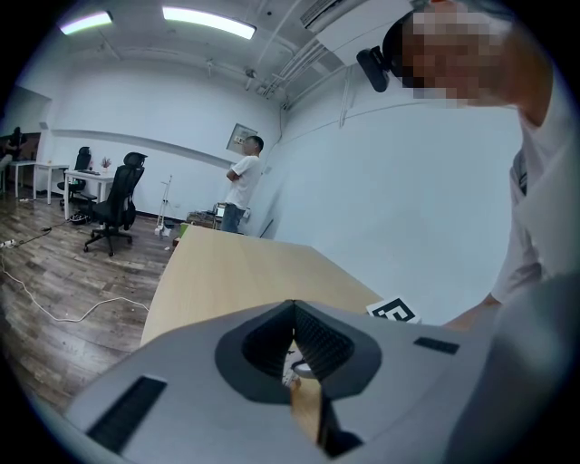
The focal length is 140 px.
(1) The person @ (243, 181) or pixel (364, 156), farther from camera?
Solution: the person @ (243, 181)
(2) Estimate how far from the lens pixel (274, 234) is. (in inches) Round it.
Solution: Roughly 78 inches.
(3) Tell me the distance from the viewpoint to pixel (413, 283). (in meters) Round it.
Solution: It's about 0.59 meters away.
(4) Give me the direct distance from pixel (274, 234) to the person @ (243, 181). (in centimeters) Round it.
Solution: Best guess: 85 centimeters.
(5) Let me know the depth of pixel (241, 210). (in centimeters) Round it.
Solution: Pixel (241, 210) sits about 159 centimeters away.
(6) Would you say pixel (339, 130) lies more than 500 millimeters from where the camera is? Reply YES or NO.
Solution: YES
